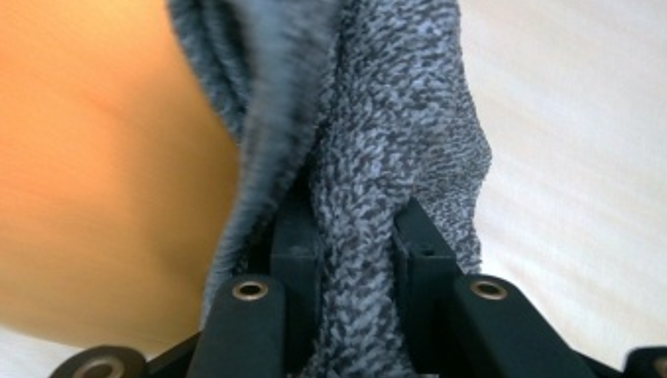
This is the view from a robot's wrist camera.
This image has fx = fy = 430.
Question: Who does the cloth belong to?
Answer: Can't tell from the photo.

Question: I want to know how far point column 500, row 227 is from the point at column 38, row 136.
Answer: The distance is about 22.1 centimeters.

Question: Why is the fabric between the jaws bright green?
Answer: It isn't green; it's speckled grey.

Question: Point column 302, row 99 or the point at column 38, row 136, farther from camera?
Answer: It's the point at column 38, row 136.

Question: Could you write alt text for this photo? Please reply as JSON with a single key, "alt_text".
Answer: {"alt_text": "Close-up of black gripper jaws holding a speckled grey cloth, with a blurry orange surface on the left and a pale surface on the right."}

